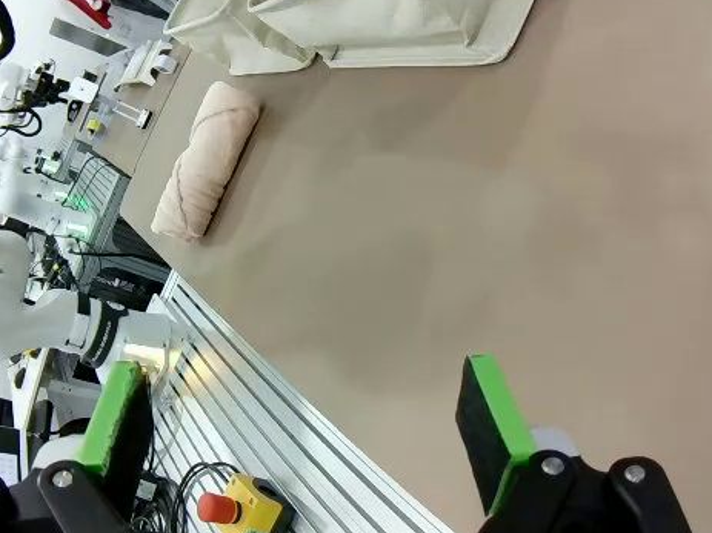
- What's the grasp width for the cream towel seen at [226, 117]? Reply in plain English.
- Somewhere near 7.3cm.
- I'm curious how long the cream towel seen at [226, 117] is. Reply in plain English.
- Roughly 20.7cm at its longest.
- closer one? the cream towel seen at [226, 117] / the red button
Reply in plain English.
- The red button is closer to the camera.
